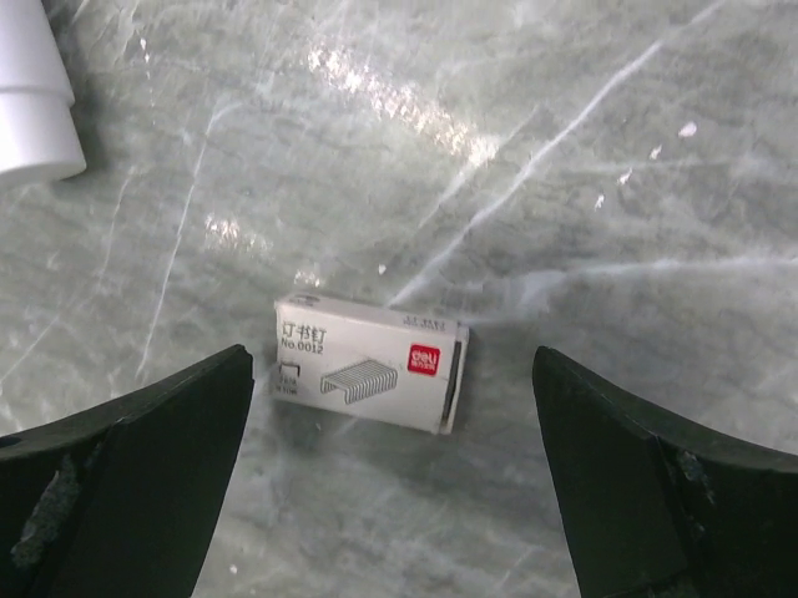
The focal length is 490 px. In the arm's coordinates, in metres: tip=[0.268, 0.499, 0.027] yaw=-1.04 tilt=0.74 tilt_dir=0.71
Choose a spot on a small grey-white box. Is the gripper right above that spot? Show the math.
Small grey-white box: at (369, 363)
Where the gripper would land: (390, 357)
Offset right in the image ≈ -0.004 m
Offset up in the image ≈ 0.000 m
Image right, in the arm's axes = (cos(yaw), sin(yaw)) = (cos(-1.04), sin(-1.04)) = (0.506, -0.862)
Image up, in the arm's axes = (-sin(yaw), cos(yaw)) = (0.862, 0.506)
Move = offset right × image right + offset up × image up = -0.004 × (0.506, -0.862) + 0.000 × (0.862, 0.506) = (-0.002, 0.003) m
Goal = tip + move = (0.268, 0.499) + (-0.002, 0.003) = (0.266, 0.502) m
Length of the move = √((-0.002)² + 0.003²) = 0.004 m
Lined up (within 0.02 m)? 0.004 < 0.02, so yes
